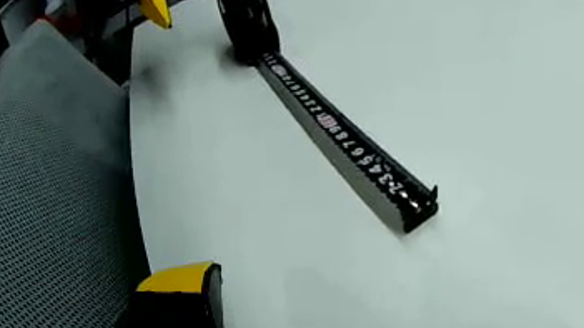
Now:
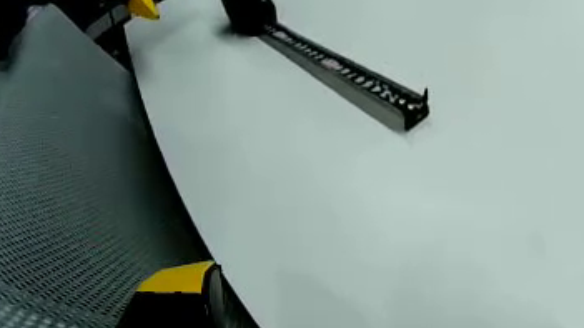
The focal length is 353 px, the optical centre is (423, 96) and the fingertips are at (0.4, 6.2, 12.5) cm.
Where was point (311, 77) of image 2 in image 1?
[305, 134]
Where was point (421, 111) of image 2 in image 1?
[427, 209]
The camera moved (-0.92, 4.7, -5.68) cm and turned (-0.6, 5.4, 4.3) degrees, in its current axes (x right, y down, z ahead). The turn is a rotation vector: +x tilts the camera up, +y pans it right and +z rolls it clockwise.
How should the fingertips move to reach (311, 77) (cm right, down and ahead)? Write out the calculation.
Match in image 1: (305, 134)
Lens distortion: small
With the camera's turn undone = (305, 134) rotated by (0.6, -5.4, -4.3) degrees = (270, 142)
Disparity in y = 142 - 77 = 65 px
Pixels from centre = 142 - 96 = 46 px
Depth = (focal length × move down - pixels from centre × move ahead) / disparity = (353 × 4.7 - 46 × (-5.68)) / 65 = (1659.1 - (-261.28)) / 65 = 1920.38 / 65 = 29.5 cm
Right of the camera ≈ -9.6 cm
Down from the camera ≈ -1.7 cm
From the fingertips = (right, down, depth) - fingertips = (-9.6, -1.7, 29.5) - (0.4, 6.2, 12.5) = (-10.0, -7.9, 17.0) cm
Is that point where the fingertips would close? no
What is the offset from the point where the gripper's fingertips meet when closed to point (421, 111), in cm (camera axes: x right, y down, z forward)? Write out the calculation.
Match in image 1: (427, 209)
Lens distortion: small
With the camera's turn undone = (427, 209) rotated by (0.6, -5.4, -4.3) degrees = (402, 206)
Disparity in y = 206 - 111 = 95 px
Pixels from centre = 206 - 96 = 110 px
Depth = (focal length × move down - pixels from centre × move ahead) / disparity = (353 × 4.7 - 110 × (-5.68)) / 95 = (1659.1 - (-624.8)) / 95 = 2283.9 / 95 = 24.0 cm
Right of the camera = (x - centre x) × depth / focal length = (421 - 423) × 24.0 / 353 = -0.1 cm
Down from the camera = (y - centre y) × depth / focal length = (111 - 96) × 24.0 / 353 = 1.0 cm
From the fingertips = (right, down, depth) - fingertips = (-0.1, 1.0, 24.0) - (0.4, 6.2, 12.5) = (-0.5, -5.2, 11.5) cm
Is that point where the fingertips would close? no
